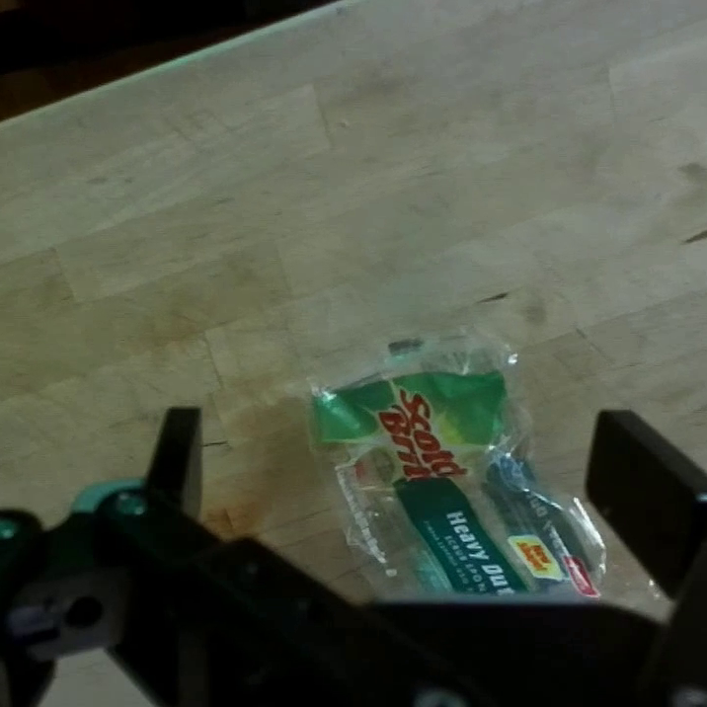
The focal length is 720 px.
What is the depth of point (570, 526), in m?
0.26
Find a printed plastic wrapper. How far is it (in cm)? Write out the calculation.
Location: (459, 530)
Endpoints: (347, 537), (530, 453)
Apparent span = √((530 - 347)² + (537 - 453)²) = 201 px
Actual span ≈ 7.6 cm
Depth = focal length · actual span / apparent span = 720 · 7.6 / 201 = 27.2 cm
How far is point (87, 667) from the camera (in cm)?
29.8
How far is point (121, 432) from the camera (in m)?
0.27
